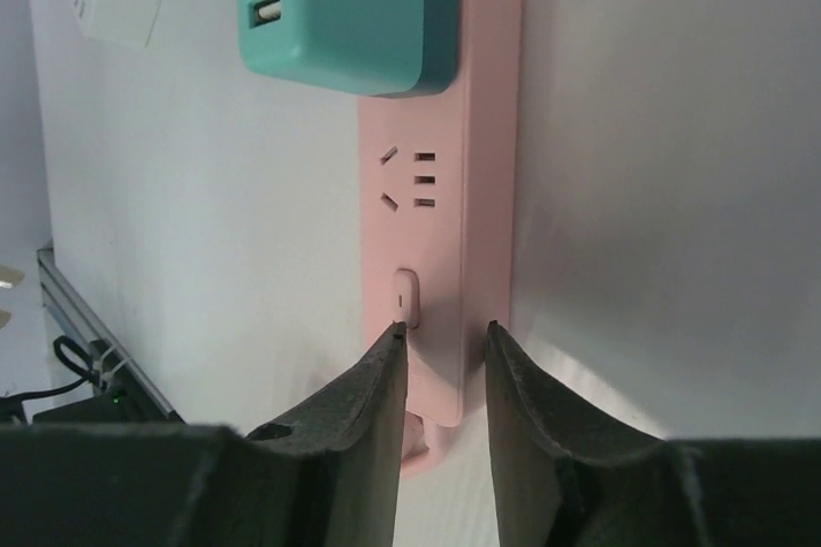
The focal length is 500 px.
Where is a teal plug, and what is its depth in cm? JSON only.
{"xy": [357, 46], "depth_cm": 10.6}
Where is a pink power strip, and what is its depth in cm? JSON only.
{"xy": [435, 138], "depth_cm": 13.5}
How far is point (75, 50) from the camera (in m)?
0.396
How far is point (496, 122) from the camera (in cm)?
13.8
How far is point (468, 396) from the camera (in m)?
0.148
